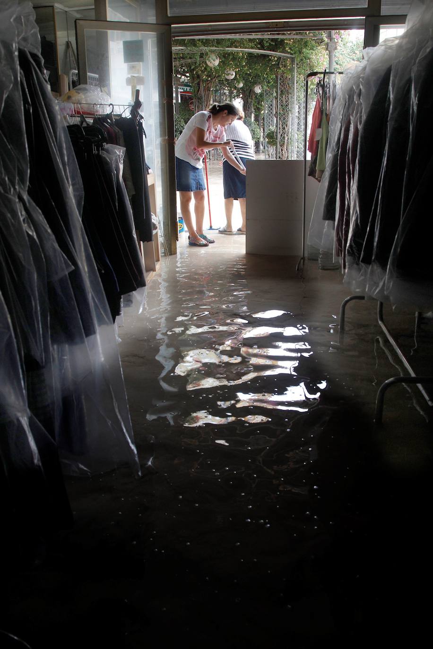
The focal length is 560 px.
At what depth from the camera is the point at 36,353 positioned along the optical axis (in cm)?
127

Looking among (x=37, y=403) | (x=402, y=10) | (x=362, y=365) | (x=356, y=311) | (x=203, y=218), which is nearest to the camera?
(x=37, y=403)

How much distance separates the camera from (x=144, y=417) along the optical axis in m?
2.22

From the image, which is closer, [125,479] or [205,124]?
[125,479]

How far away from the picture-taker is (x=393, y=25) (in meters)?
4.45

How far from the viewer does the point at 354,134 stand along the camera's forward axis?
235 centimetres

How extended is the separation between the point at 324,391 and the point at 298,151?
9676 mm

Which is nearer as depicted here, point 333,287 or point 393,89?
point 393,89

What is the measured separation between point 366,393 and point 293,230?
2.81m

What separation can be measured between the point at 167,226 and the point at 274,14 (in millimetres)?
1948

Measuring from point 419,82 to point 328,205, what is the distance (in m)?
1.17

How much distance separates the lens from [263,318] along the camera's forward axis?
3.35 meters

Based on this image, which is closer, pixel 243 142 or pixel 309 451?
pixel 309 451

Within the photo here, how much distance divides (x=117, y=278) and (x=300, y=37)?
8016mm

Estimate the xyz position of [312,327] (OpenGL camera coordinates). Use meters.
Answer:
(0.54, -0.02, -3.17)

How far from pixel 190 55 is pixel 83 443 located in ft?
32.5

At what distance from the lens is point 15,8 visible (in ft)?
4.20

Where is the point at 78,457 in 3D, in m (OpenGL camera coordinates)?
(-0.44, -0.43, -1.81)

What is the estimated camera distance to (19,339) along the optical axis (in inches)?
48.2

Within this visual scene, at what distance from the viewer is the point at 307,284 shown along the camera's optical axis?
408cm

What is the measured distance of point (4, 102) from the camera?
123 centimetres

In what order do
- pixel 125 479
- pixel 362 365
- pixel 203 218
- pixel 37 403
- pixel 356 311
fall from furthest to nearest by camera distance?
pixel 203 218
pixel 356 311
pixel 362 365
pixel 125 479
pixel 37 403

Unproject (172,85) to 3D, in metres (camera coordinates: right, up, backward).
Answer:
(-0.38, 2.05, -4.82)
